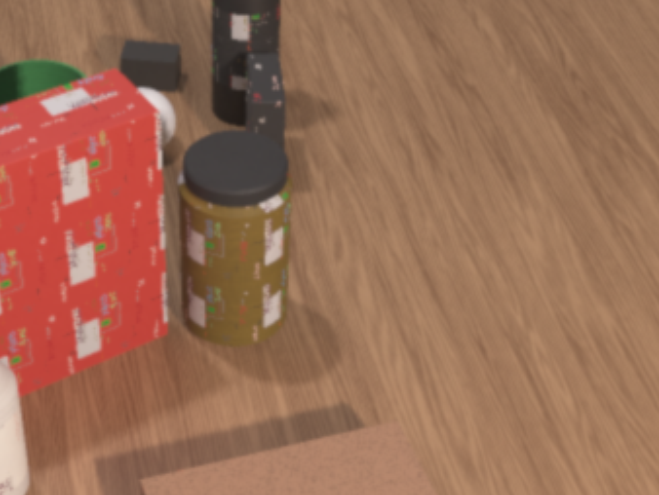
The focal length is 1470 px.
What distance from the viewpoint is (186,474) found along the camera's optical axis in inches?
37.56

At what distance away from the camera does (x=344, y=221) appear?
122.8 cm

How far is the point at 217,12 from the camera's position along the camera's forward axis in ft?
4.129

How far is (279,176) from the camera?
1.025 m

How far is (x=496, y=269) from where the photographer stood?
1.190m

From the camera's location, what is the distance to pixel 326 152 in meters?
1.298

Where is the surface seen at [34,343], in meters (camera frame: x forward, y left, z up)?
(1.034, 0.209, -0.068)

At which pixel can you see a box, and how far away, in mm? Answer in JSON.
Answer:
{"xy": [49, 227], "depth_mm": 980}

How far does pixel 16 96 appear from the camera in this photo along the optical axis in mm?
1228

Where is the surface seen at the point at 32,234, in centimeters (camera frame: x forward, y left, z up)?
(97.5, 19.8, 0.8)

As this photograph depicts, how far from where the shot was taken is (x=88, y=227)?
1.002 m
